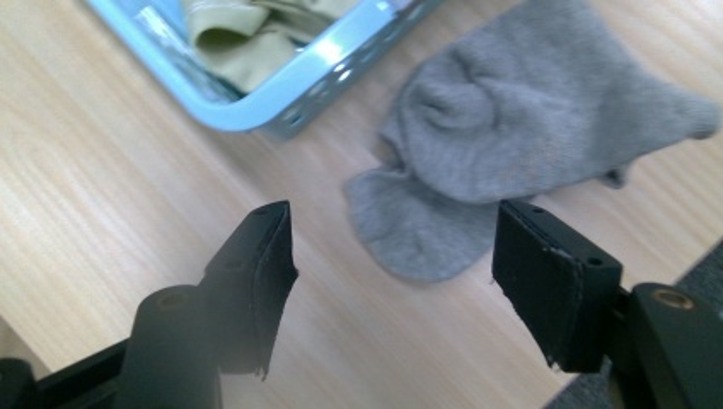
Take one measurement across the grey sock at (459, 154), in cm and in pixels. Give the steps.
Actual size ≈ 13.5 cm
Endpoints: (353, 213), (631, 61)
Size in the image = √((631 - 353)² + (213 - 61)²) = 317 px
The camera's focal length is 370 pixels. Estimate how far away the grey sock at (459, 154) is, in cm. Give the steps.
Distance from the camera = focal length × actual size / size in the image = 370 × 13.5 / 317 = 15.8 cm
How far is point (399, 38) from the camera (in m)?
0.19
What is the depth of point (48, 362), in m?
0.20
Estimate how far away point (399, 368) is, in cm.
19.3
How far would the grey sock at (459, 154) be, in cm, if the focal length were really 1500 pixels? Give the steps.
Distance from the camera = focal length × actual size / size in the image = 1500 × 13.5 / 317 = 63.9 cm
